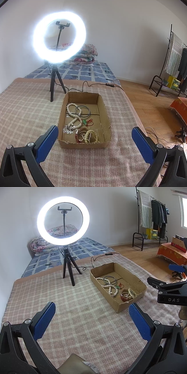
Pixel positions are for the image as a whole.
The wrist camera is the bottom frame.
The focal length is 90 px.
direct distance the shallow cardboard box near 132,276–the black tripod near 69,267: 330 mm
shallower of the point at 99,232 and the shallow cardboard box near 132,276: The shallow cardboard box near 132,276
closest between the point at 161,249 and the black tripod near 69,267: The black tripod near 69,267
